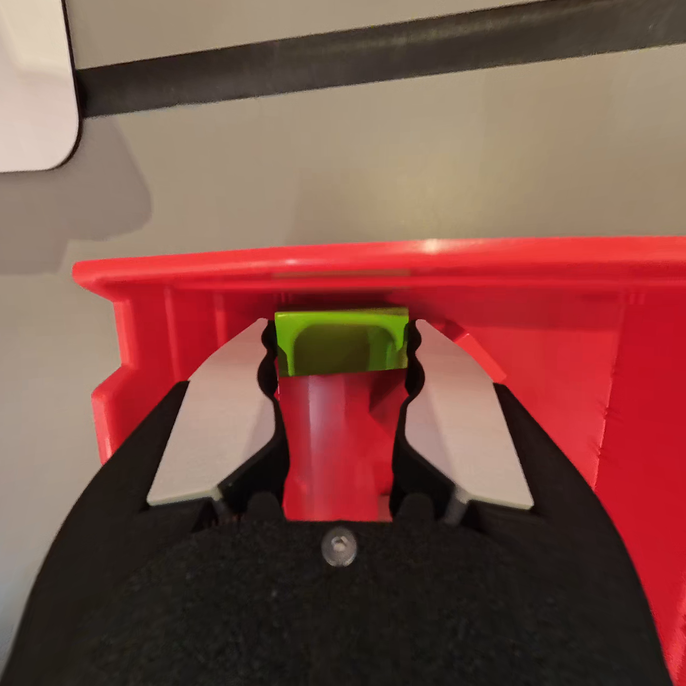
Can you tell if the green block at pixel 341,344 is closer to the camera than the point at 274,61?
Yep
Can you tell if the point at 371,211 is closer to the camera than the point at 464,453?
Nope
Can you tell if the point at 121,271 is closer to the camera than the point at 357,401?
Yep
